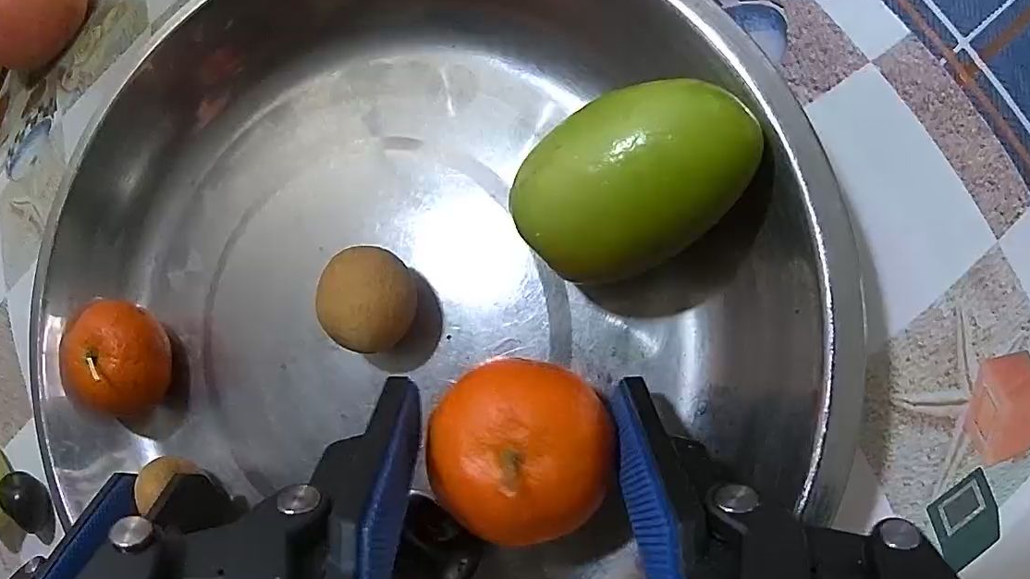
Q1. Coming at the matte tan round fruit at (366, 289) from the same side as the smooth green oval fruit at (639, 173): is that the right or left in the camera image?
Options: left | right
A1. right

Q2. If this photo were printed on clear film and viewed from the back, would the smooth green oval fruit at (639, 173) be on the left or right of the matte tan round fruit at (366, 289)?
Options: right | left
A2. left

